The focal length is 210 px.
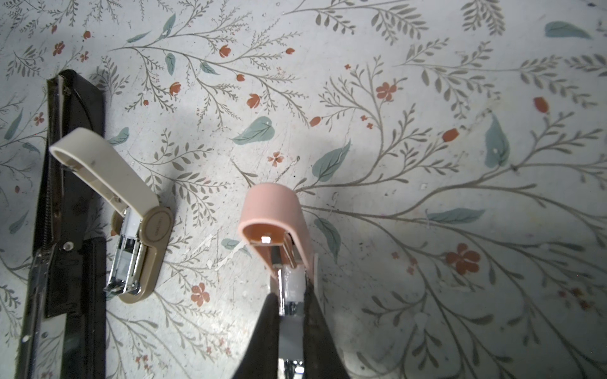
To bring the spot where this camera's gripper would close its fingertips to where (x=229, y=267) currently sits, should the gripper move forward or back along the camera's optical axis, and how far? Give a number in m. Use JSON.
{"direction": "forward", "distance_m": 0.051}

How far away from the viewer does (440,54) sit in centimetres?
14.2

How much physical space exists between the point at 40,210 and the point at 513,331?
30.8cm

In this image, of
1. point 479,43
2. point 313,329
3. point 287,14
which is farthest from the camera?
point 287,14

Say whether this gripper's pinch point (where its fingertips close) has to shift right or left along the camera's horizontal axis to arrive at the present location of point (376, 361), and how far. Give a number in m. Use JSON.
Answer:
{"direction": "right", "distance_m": 0.047}

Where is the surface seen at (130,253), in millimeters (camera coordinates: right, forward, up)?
(-109, 143, -44)

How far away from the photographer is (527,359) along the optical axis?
104 millimetres

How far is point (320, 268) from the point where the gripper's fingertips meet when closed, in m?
0.042

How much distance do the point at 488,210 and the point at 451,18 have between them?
0.403 ft

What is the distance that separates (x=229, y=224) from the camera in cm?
15.1

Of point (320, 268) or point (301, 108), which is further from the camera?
point (301, 108)

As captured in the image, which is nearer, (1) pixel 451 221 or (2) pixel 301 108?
(1) pixel 451 221

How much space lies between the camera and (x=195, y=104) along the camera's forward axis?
17.9 cm

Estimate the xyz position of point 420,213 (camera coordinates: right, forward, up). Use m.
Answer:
(0.077, 0.126, -0.016)

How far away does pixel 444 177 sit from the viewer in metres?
0.127

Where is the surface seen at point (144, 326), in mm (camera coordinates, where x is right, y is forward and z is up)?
(-104, 150, -94)

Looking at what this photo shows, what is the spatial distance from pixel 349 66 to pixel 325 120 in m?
0.043

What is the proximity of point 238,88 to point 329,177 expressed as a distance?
0.331 feet

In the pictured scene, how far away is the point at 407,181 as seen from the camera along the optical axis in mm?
131

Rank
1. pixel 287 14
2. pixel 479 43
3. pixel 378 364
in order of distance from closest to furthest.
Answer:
pixel 378 364, pixel 479 43, pixel 287 14

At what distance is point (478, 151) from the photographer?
0.413 feet

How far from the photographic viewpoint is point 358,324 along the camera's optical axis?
4.81 inches

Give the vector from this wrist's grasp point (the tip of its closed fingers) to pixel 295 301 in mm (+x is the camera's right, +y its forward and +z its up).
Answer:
(3, 13, -5)

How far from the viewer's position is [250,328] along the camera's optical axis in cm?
13.4

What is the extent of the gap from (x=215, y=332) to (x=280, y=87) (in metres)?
0.168

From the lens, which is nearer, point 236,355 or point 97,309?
point 236,355

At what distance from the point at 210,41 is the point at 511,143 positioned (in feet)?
0.761
